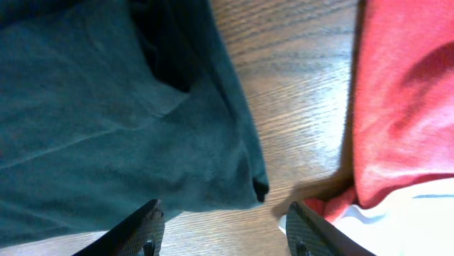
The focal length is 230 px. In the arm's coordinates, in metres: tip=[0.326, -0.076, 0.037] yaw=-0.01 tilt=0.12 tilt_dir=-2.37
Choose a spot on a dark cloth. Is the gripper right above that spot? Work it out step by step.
Dark cloth: pixel (128, 131)
Spot straight below the gripper: (231, 154)
Error right in the picture ≈ -0.056 m
Error up in the picture ≈ 0.013 m
Picture right, in the arm's axes = (cos(yaw), sin(yaw)) = (cos(-0.01), sin(-0.01)) = (1.000, -0.010)
Picture up, in the arm's axes = (-sin(yaw), cos(yaw)) = (0.010, 1.000)
Move = error right × picture right + error up × picture up = -0.056 × (1.000, -0.010) + 0.013 × (0.010, 1.000) = (-0.056, 0.014) m
New position = tip + move = (0.326, -0.076) + (-0.056, 0.014) = (0.270, -0.062) m
Distance to move = √((-0.056)² + 0.014²) = 0.058 m
Lined up (within 0.02 m)? 0.058 ≥ 0.02, so no
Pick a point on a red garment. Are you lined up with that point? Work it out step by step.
Red garment: pixel (404, 93)
Spot straight below the gripper: (231, 154)
Error right in the picture ≈ 0.076 m
Error up in the picture ≈ 0.042 m
Picture right, in the arm's axes = (cos(yaw), sin(yaw)) = (cos(-0.01), sin(-0.01)) = (1.000, -0.010)
Picture up, in the arm's axes = (-sin(yaw), cos(yaw)) = (0.010, 1.000)
Move = error right × picture right + error up × picture up = 0.076 × (1.000, -0.010) + 0.042 × (0.010, 1.000) = (0.076, 0.041) m
New position = tip + move = (0.326, -0.076) + (0.076, 0.041) = (0.402, -0.035) m
Distance to move = √(0.076² + 0.041²) = 0.086 m
Lined up (within 0.02 m)? 0.086 ≥ 0.02, so no
